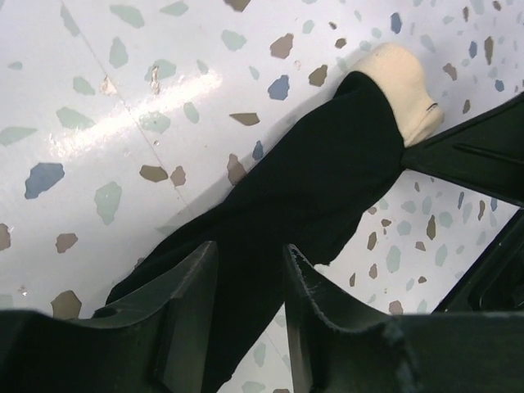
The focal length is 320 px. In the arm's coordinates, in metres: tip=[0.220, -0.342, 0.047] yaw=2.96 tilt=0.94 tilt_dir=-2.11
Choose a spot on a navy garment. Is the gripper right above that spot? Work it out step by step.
Navy garment: pixel (306, 196)
Going straight down, the gripper lands at: (229, 244)
Offset right in the picture ≈ 0.046 m
Offset up in the picture ≈ 0.027 m
Picture right, in the arm's axes = (cos(yaw), sin(yaw)) = (cos(2.96), sin(2.96)) = (-0.984, 0.181)
Picture up, in the arm's axes = (-sin(yaw), cos(yaw)) = (-0.181, -0.984)
Move = offset right * picture right + offset up * picture up = 0.046 * (-0.984, 0.181) + 0.027 * (-0.181, -0.984) = (-0.050, -0.018) m
New position = tip + move = (0.220, -0.342) + (-0.050, -0.018) = (0.170, -0.360) m
Length of the move = sqrt((-0.050)^2 + (-0.018)^2) = 0.053 m
Lined up (within 0.02 m)? 0.053 >= 0.02, so no
